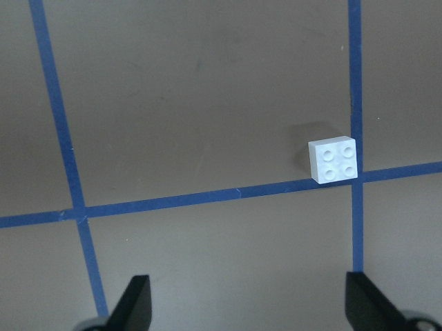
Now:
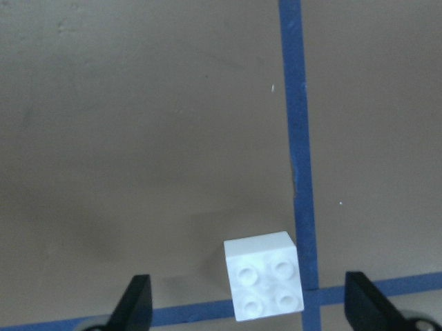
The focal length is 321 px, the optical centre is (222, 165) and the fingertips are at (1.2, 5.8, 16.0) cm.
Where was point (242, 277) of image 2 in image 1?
[325, 156]
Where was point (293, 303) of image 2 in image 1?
[352, 172]
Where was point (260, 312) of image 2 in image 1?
[333, 177]
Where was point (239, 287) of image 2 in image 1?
[323, 163]
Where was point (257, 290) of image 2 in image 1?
[332, 164]
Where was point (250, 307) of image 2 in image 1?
[328, 174]
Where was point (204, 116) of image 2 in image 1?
[301, 66]
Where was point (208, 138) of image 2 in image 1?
[302, 79]
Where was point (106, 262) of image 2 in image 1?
[236, 155]
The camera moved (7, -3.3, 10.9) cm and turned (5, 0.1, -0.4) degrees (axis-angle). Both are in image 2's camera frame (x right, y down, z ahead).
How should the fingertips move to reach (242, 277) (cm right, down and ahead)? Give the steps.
In image 1: (325, 156)
Lens distortion: small
With the camera's turn undone = (325, 156) rotated by (-5, -0.1, 0.4) degrees = (324, 185)
Parallax in y = 185 - 277 = -92 px
Pixels from centre = 185 - 165 = 20 px
Depth = (focal length × move down - pixels from centre × move ahead) / parallax = (321 × (-3.3) - 20 × 10.9) / (-92) = (-1059.3 - 218) / (-92) = -1277.3 / (-92) = 13.9 cm
Right of the camera = (x - centre x) × depth / focal length = (242 - 222) × 13.9 / 321 = 0.9 cm
Down from the camera = (y - centre y) × depth / focal length = (277 - 165) × 13.9 / 321 = 4.8 cm
From the fingertips = (right, down, depth) - fingertips = (0.9, 4.8, 13.9) - (1.2, 5.8, 16.0) = (-0.3, -1.0, -2.1) cm
Between the fingers? maybe
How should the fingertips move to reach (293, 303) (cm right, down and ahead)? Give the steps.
In image 1: (352, 172)
Lens distortion: small
With the camera's turn undone = (352, 172) rotated by (-5, -0.1, 0.4) degrees = (352, 201)
Parallax in y = 201 - 303 = -102 px
Pixels from centre = 201 - 165 = 36 px
Depth = (focal length × move down - pixels from centre × move ahead) / parallax = (321 × (-3.3) - 36 × 10.9) / (-102) = (-1059.3 - 392.4) / (-102) = -1451.7 / (-102) = 14.2 cm
Right of the camera = (x - centre x) × depth / focal length = (293 - 222) × 14.2 / 321 = 3.1 cm
Down from the camera = (y - centre y) × depth / focal length = (303 - 165) × 14.2 / 321 = 6.1 cm
From the fingertips = (right, down, depth) - fingertips = (3.1, 6.1, 14.2) - (1.2, 5.8, 16.0) = (1.9, 0.3, -1.8) cm
Between the fingers? yes
